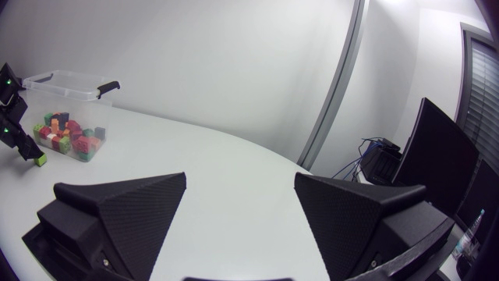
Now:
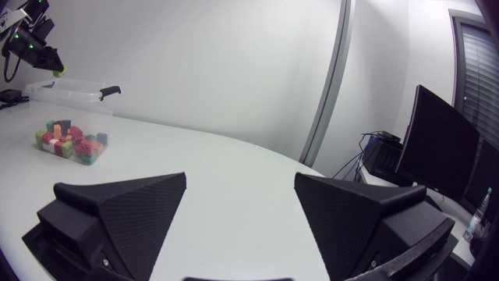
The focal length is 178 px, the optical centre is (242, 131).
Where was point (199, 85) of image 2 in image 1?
[201, 79]
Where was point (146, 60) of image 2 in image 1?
[148, 51]
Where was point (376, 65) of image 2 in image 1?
[383, 70]
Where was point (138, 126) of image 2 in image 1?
[137, 118]
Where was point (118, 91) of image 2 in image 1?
[117, 87]
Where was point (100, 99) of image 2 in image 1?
[98, 97]
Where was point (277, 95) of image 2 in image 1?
[281, 94]
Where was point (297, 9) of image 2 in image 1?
[307, 8]
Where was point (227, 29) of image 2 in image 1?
[234, 23]
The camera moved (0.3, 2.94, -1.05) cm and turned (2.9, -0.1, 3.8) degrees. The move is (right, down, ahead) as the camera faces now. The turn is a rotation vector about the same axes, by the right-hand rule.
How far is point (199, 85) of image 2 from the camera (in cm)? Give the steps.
Same point in image 1: (201, 79)
Lens distortion: small
Without the rotation = (201, 79) rotated by (-2.9, 0.1, -3.8) degrees = (199, 91)
Disparity in y = 91 - 85 = 6 px, too small to triangulate
Estimated depth ~ 74.0 cm
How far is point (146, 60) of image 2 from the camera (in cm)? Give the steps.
Same point in image 1: (148, 51)
Lens distortion: too large to triangulate
Estimated depth ~ 63.5 cm
